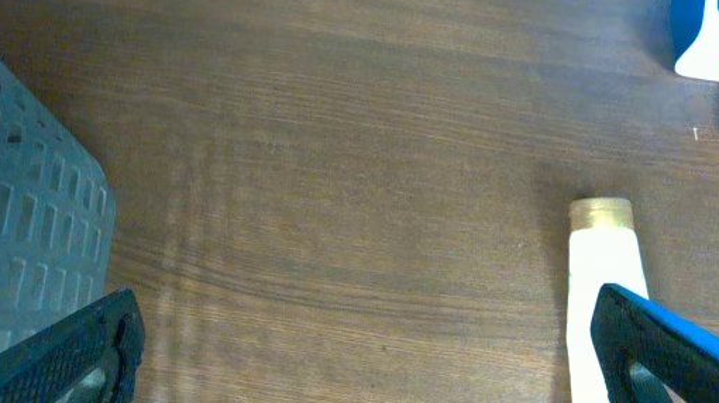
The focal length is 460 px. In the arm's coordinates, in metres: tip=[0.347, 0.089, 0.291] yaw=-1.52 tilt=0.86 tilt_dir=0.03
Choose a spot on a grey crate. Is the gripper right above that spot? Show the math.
Grey crate: at (17, 206)
Where the gripper would land: (362, 335)
Error right in the picture ≈ -0.203 m
Error up in the picture ≈ 0.065 m
Picture right, in the arm's axes = (cos(yaw), sin(yaw)) = (cos(-1.52), sin(-1.52)) = (0.051, -0.999)
Picture up, in the arm's axes = (-sin(yaw), cos(yaw)) = (0.999, 0.051)
Move = error right × picture right + error up × picture up = -0.203 × (0.051, -0.999) + 0.065 × (0.999, 0.051) = (0.055, 0.206) m
Target = tip + move = (0.347, 0.089) + (0.055, 0.206) = (0.402, 0.295) m
Distance to move = √(0.055² + 0.206²) = 0.213 m
Lined up (within 0.02 m)? 0.213 ≥ 0.02, so no
